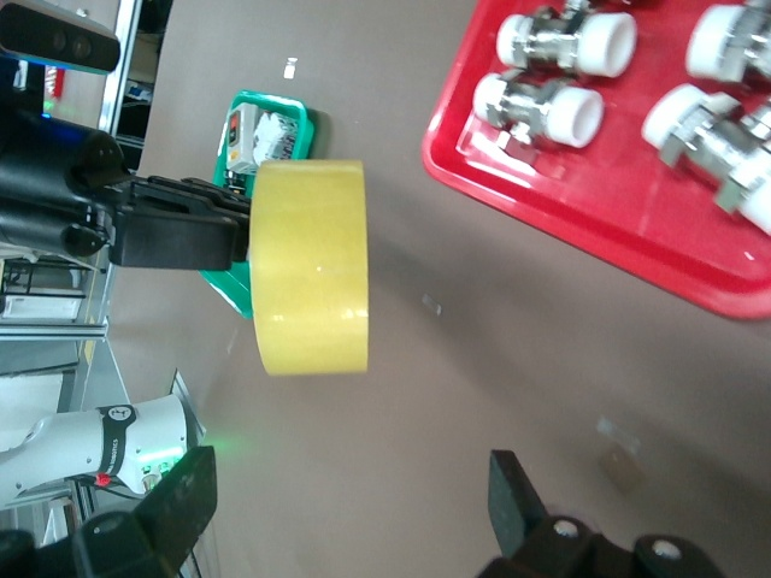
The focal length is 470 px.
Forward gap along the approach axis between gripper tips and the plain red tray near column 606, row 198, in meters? 0.212 metres.
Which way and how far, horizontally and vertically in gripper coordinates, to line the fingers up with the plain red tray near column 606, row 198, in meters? Right by 0.183 metres / up by 0.109 metres.
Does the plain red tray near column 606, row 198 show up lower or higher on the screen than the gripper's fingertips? Higher.
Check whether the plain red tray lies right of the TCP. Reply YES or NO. YES.
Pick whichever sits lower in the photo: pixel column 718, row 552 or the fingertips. Pixel column 718, row 552.
